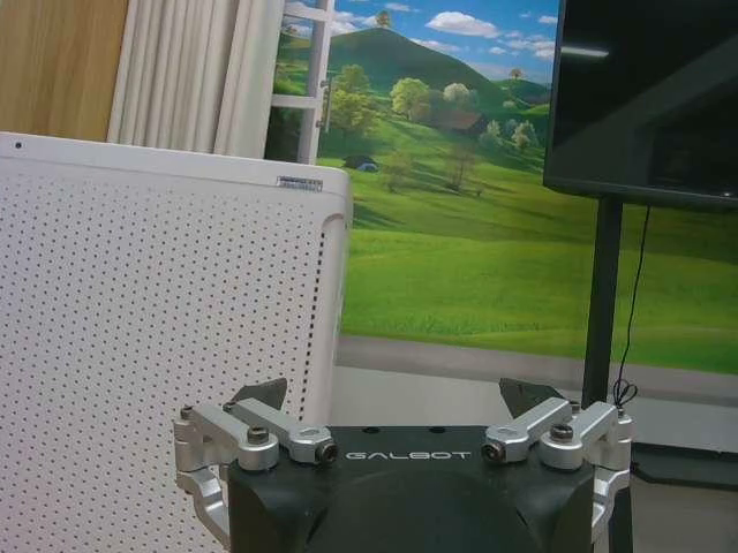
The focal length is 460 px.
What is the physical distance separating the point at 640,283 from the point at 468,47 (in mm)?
778

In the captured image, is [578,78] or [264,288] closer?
[264,288]

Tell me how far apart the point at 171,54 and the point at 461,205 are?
80.4cm

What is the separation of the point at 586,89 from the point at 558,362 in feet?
2.15

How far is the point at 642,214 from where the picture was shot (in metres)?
1.18

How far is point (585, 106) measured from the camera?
940 mm

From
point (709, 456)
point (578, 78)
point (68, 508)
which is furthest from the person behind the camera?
point (709, 456)

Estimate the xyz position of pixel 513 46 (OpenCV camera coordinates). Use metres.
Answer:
(0.389, -0.639, 1.219)

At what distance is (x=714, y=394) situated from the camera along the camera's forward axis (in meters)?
1.16

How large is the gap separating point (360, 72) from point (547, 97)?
1.654 ft

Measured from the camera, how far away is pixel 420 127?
1211mm

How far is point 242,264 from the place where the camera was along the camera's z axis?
680 millimetres

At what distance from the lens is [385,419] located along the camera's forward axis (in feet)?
3.83

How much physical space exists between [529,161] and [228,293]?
0.89 metres

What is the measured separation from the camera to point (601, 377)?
103.3cm

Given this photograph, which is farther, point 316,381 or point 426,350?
point 426,350

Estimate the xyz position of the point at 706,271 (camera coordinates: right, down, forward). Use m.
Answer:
(0.881, -0.029, 1.177)

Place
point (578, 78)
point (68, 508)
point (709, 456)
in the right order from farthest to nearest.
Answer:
1. point (709, 456)
2. point (578, 78)
3. point (68, 508)

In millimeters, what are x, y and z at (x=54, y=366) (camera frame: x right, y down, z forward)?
(-470, 127, 671)

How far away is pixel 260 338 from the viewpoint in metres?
0.67

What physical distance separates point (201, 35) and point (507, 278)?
0.97 metres

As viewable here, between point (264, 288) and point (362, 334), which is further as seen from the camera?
point (362, 334)

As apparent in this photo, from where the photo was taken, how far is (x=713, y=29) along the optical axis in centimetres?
95.0
